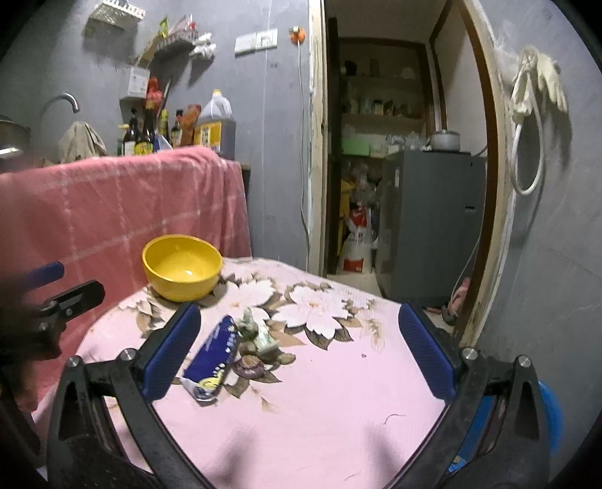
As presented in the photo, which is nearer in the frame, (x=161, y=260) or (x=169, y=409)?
(x=169, y=409)

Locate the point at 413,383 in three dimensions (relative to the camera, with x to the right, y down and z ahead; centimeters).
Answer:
(13.4, 16.5, 20.2)

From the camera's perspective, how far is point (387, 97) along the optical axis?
1632 mm

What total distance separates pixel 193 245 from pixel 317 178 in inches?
18.28

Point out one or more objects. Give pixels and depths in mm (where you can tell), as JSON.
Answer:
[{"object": "tap", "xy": [75, 102]}, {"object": "open door", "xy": [333, 150]}, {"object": "grey fridge", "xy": [433, 221], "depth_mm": 982}, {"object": "pink flowery tabletop", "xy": [339, 395], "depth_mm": 197}]

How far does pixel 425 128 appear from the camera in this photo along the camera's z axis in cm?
159.6

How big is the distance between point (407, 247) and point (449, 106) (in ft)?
3.996

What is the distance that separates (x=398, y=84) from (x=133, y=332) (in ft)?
7.450

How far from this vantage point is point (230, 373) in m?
0.222

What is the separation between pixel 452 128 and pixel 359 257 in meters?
1.227

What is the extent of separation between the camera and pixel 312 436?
0.150 meters

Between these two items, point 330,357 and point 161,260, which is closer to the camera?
point 330,357

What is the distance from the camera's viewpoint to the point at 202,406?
164 millimetres

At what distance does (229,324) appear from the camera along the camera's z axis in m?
0.284

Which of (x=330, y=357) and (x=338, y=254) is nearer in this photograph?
(x=330, y=357)

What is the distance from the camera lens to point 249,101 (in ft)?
2.291

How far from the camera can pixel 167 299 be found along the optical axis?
323 millimetres

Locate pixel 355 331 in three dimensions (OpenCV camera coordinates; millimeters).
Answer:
(79, 124, 287)
